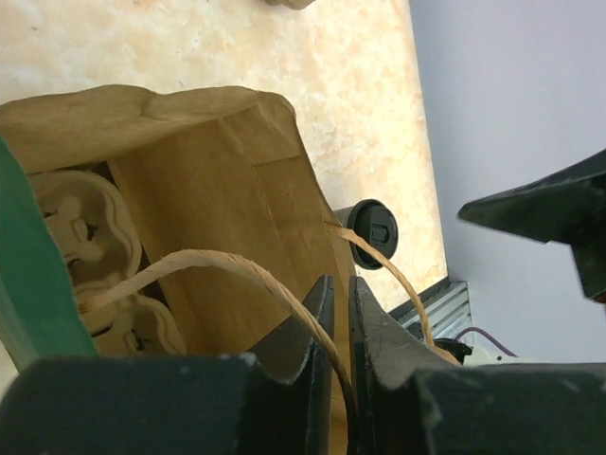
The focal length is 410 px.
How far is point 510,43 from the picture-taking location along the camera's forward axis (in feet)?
2.397

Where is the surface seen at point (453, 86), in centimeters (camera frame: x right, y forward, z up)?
(31.4, 82.7, 29.4)

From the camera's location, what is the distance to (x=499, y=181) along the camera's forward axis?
795 millimetres

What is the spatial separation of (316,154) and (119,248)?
323 millimetres

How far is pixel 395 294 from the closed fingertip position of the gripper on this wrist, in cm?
57.3

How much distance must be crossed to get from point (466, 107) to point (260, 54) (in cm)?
48.6

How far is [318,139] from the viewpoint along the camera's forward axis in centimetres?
59.0

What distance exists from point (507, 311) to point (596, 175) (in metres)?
0.731

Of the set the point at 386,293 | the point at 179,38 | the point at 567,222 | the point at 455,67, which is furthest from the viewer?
the point at 455,67

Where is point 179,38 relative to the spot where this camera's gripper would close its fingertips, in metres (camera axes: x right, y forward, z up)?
(-0.146, 0.302, 0.222)

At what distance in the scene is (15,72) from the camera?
351 millimetres

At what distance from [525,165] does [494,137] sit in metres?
0.083

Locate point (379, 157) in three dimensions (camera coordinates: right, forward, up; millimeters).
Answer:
(131, 689, 118)

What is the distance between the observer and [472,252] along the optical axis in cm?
86.5

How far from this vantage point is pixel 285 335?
8.9 centimetres

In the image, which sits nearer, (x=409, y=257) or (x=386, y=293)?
(x=386, y=293)

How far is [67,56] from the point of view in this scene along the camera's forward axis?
1.238 ft

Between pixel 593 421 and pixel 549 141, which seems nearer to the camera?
pixel 593 421

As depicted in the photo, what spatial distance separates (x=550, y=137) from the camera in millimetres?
712

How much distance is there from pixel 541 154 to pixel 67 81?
2.439ft

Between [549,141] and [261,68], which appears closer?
[261,68]

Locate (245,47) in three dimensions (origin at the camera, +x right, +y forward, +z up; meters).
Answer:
(-0.069, 0.509, 0.220)

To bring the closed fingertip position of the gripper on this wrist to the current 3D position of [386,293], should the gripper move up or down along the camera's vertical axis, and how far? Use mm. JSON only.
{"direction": "down", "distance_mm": 92}

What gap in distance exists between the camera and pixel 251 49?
1.690 ft

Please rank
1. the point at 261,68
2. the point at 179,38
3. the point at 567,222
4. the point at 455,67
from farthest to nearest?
the point at 455,67
the point at 261,68
the point at 179,38
the point at 567,222

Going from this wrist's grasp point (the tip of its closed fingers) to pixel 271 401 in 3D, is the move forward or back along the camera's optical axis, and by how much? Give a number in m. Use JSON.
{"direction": "back", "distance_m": 0.107}

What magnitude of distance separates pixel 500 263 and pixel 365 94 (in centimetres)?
45.6
